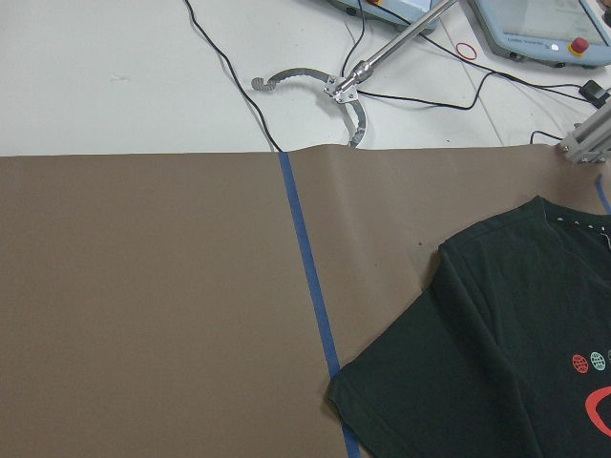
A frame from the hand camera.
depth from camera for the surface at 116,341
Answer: 12.9 inches
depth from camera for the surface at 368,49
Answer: 28.8 inches
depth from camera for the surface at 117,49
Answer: 23.4 inches
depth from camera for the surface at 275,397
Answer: 13.4 inches
